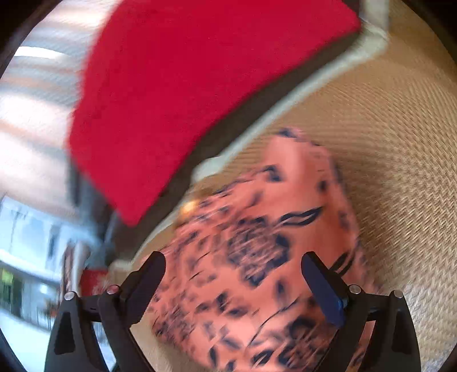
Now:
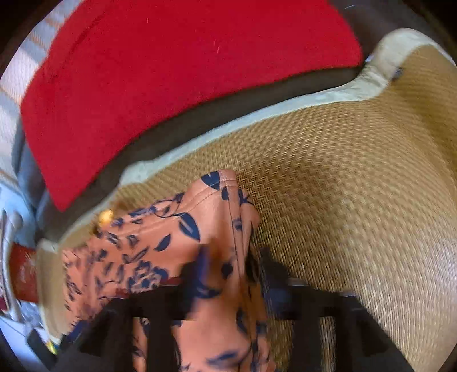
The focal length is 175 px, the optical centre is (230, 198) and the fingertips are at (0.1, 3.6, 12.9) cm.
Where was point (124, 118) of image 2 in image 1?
[185, 122]
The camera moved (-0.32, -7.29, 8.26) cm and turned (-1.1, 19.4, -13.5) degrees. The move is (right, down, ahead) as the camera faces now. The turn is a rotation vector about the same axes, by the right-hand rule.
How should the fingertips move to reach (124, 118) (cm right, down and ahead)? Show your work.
In image 1: (185, 122)
Lens distortion: too large to triangulate
Depth ≈ 18.9 cm
Right of the camera ≈ -14.3 cm
Down from the camera ≈ -10.8 cm
Offset = (right, down, depth) − fingertips = (-14.3, -10.8, 18.9) − (0.1, 3.6, 12.9) = (-14.4, -14.4, 6.0) cm
Between the fingers? no
